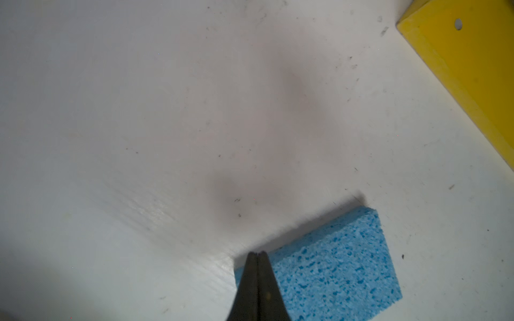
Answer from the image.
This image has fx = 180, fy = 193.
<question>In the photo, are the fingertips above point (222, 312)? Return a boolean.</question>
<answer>True</answer>
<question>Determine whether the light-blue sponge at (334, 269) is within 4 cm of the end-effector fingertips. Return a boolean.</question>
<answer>False</answer>
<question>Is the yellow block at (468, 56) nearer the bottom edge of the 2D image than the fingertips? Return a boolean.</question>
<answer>False</answer>
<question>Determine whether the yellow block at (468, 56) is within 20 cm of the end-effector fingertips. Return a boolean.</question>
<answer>False</answer>
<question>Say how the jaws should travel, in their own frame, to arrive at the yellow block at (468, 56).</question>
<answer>20.2 cm to the right, 9.1 cm up, 13.0 cm forward</answer>
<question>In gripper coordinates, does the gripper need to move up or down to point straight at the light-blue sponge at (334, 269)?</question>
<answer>Down</answer>
